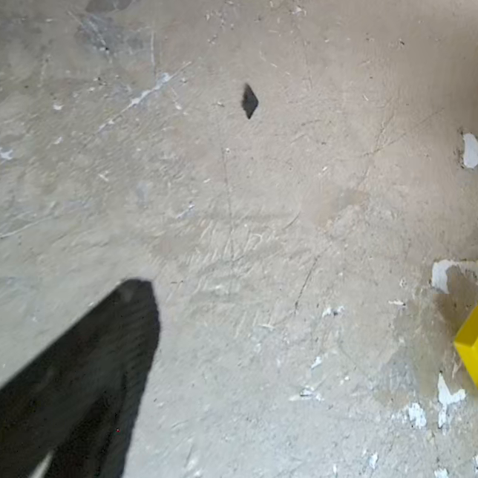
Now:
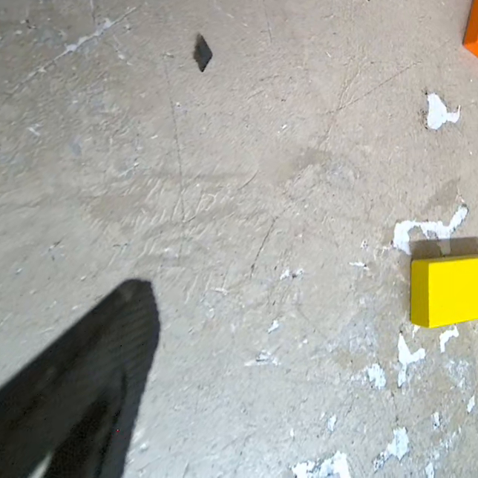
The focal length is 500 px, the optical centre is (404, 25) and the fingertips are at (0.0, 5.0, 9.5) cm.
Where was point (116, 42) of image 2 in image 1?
[174, 94]
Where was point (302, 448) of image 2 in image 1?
out of view
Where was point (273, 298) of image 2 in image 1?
[316, 335]
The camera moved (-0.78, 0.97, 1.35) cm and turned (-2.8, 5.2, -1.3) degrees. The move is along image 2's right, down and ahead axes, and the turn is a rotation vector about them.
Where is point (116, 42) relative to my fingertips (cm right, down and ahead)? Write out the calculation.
Same point in image 1: (174, 94)
Lens distortion: small, but non-square pixels can throw off triangulation
Estimated depth ≈ 20.8 cm
Right of the camera = (x - centre x) * depth / focal length = (116 - 404) * 20.8 / 500 = -12.0 cm
Down from the camera = (y - centre y) * depth / focal length = (42 - 25) * 20.8 / 500 = 0.7 cm
From the fingertips = (right, down, depth) - fingertips = (-12.0, 0.7, 20.8) - (0.0, 5.0, 9.5) = (-12.0, -4.3, 11.3) cm
Between the fingers? no
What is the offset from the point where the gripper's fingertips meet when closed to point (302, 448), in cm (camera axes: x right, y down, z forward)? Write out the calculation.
Same point in image 1: out of view, so can't triangulate
Estimated depth ≈ 22.3 cm
Right of the camera ≈ -4.5 cm
Down from the camera ≈ 17.7 cm
From the fingertips = (right, down, depth) - fingertips = (-4.5, 17.7, 22.3) - (0.0, 5.0, 9.5) = (-4.5, 12.7, 12.8) cm
Between the fingers? no
